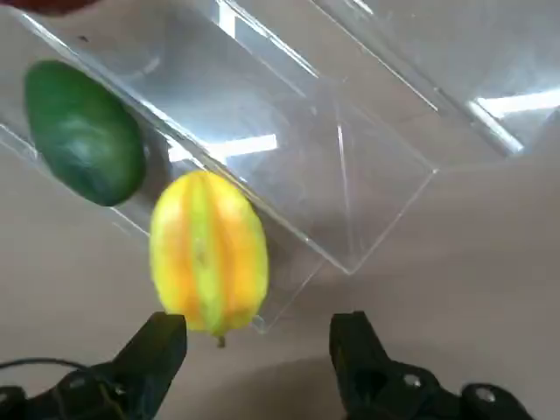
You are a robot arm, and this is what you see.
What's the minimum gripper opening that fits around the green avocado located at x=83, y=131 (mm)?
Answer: 56 millimeters.
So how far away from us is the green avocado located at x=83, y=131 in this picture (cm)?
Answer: 18.5 centimeters.
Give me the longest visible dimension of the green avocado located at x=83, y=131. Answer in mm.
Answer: 94 millimeters.
